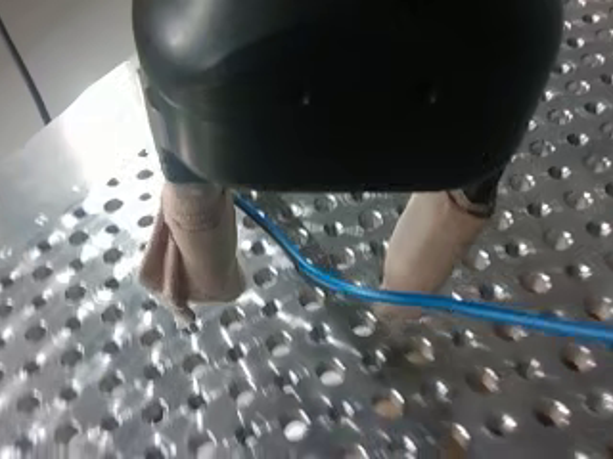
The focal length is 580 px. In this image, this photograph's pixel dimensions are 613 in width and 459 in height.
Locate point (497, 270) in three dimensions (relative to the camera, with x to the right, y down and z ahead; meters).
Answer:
(0.063, 0.014, 0.196)

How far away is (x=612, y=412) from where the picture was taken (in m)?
0.16

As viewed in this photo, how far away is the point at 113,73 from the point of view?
306mm

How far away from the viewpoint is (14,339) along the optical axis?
206 mm

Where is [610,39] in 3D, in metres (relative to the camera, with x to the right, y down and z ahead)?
(0.133, -0.083, 0.264)

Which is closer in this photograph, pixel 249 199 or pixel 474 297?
pixel 474 297

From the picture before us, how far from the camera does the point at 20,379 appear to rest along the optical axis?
0.20 metres

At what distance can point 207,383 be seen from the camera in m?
0.18

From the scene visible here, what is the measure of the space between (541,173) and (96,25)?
10.25 inches

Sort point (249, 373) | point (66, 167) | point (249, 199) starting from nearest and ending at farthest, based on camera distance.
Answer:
1. point (249, 373)
2. point (249, 199)
3. point (66, 167)

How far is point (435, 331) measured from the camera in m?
0.18

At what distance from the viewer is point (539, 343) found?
0.584 feet

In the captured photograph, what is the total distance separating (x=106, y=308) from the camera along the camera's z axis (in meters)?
0.21

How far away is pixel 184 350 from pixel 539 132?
0.521ft

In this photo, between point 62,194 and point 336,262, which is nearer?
point 336,262

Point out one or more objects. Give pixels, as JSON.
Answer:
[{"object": "cable", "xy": [462, 306]}]

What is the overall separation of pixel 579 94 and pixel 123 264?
195 mm

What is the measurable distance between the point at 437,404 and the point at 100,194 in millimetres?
163
